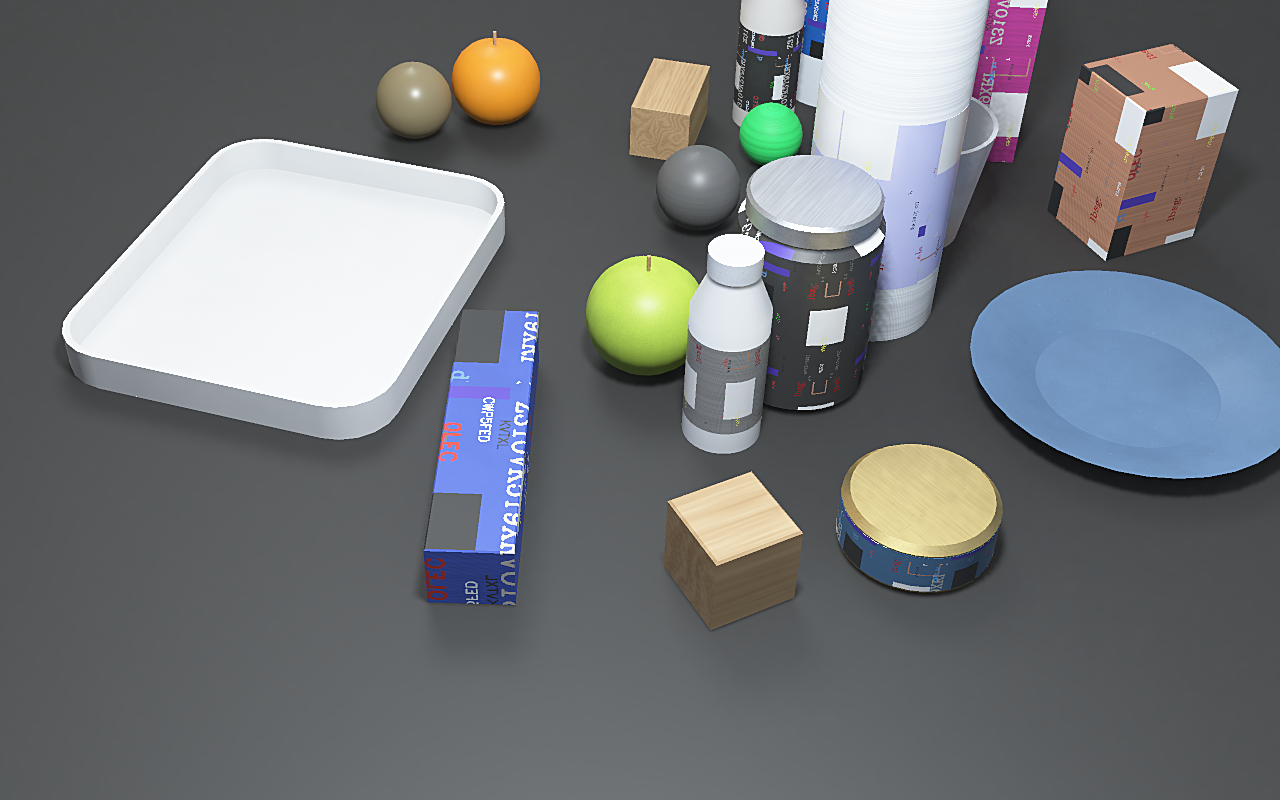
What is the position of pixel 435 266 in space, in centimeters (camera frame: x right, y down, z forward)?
(-13.3, -8.7, 103.5)

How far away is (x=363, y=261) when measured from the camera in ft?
3.402

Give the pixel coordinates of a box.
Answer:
[483, 461]

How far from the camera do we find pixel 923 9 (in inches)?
33.38

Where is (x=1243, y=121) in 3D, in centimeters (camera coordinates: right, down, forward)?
(45.9, -21.2, 121.4)

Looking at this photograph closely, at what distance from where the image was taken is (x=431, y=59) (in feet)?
4.086

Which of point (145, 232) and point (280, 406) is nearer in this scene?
point (280, 406)

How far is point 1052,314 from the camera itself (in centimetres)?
100.6

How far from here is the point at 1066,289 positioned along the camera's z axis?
101.7 cm

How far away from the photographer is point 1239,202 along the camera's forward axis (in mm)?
1128

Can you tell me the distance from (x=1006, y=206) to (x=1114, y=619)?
381mm

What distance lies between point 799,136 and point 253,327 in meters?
0.403

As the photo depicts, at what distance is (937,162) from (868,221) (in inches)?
3.19

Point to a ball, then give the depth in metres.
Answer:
[698,187], 1.040 metres

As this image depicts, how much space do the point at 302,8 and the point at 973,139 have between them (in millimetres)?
570

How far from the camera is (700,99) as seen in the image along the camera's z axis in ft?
3.784

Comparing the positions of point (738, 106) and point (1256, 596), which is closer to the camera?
point (1256, 596)

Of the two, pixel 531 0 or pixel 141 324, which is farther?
pixel 531 0

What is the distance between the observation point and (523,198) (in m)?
1.103
